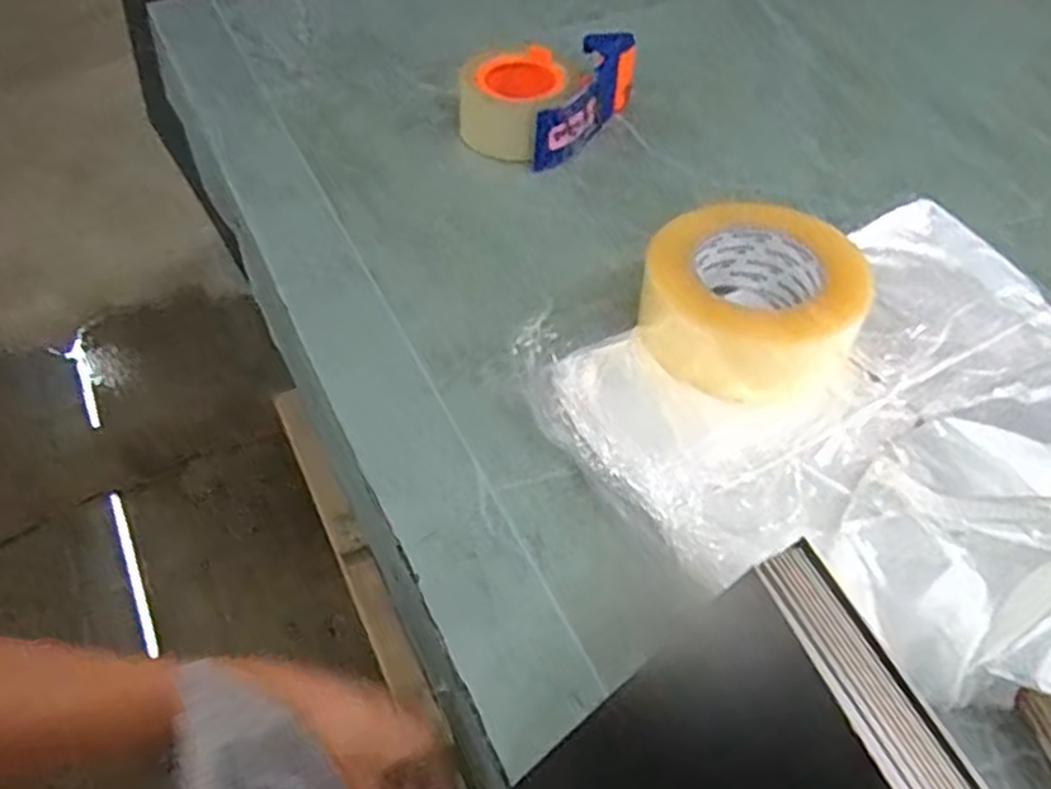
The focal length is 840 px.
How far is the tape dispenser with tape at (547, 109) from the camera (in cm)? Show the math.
Edge pixels: (457, 99), (629, 99)
Physical size ~ 14.5 cm
Size in the image = 629 - 457 = 172 px
Depth = focal length * physical size / size in the image = 840 * 14.5 / 172 = 70.8 cm
